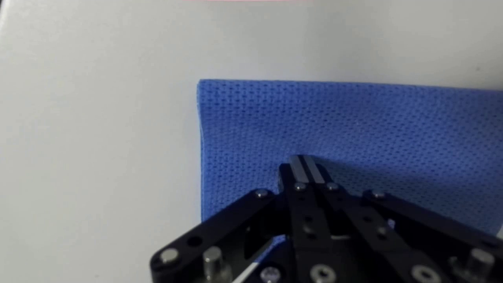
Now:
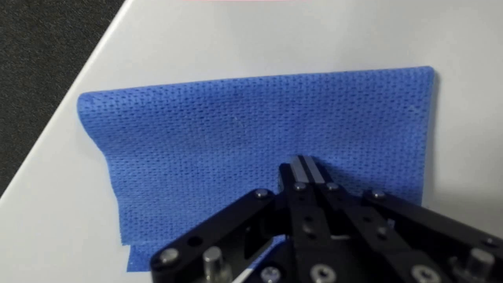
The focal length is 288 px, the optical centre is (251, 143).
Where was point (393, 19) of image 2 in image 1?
out of view
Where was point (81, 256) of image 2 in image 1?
[79, 199]
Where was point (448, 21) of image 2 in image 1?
out of view
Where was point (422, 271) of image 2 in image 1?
on the gripper
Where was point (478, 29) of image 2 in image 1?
out of view
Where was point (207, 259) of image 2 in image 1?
on the gripper
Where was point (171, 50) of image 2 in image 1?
out of view
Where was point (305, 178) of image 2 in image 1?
on the gripper
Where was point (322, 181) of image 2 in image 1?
on the gripper
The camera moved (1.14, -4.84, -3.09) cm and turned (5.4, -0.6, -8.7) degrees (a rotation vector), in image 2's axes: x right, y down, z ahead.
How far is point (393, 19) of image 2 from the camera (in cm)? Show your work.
In image 1: out of view, so can't triangulate
Estimated depth ≈ 15.0 cm
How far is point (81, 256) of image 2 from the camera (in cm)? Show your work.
In image 1: (79, 199)
Lens distortion: small
Corrected for the turn = (79, 199) rotated by (-5.4, 0.6, 8.7) degrees = (71, 200)
Parallax in y = 200 - 256 = -56 px
Pixels from centre = 200 - 143 = 57 px
Depth = (focal length * move down - pixels from centre * move ahead) / parallax = (288 * (-4.84) - 57 * (-3.09)) / (-56) = (-1393.92 - (-176.13)) / (-56) = -1217.79 / (-56) = 21.7 cm
